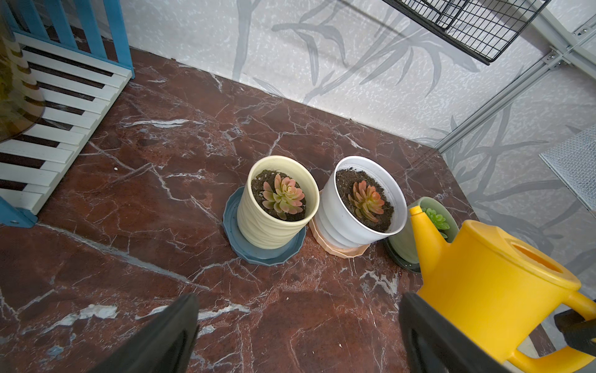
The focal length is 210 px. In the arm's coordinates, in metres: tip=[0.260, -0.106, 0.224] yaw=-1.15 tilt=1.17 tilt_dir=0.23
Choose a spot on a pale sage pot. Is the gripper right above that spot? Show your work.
Pale sage pot: at (403, 245)
Where the gripper would land: (224, 337)
Gap right in the image ≈ 0.308 m
Gap up in the image ≈ 0.146 m
Image right, in the arm's axes = (cos(yaw), sin(yaw)) = (cos(-1.15), sin(-1.15)) = (0.408, -0.913)
Image up, in the arm's axes = (-sin(yaw), cos(yaw)) = (0.913, 0.408)
Move = gap right × image right + gap up × image up = 0.308 × (0.408, -0.913) + 0.146 × (0.913, 0.408) = (0.259, -0.222) m
Target = tip + move = (0.260, -0.106) + (0.259, -0.222) = (0.519, -0.328) m
Length of the move = √(0.259² + (-0.222)²) = 0.341 m
Lined up (within 0.02 m)? 0.341 ≥ 0.02, so no
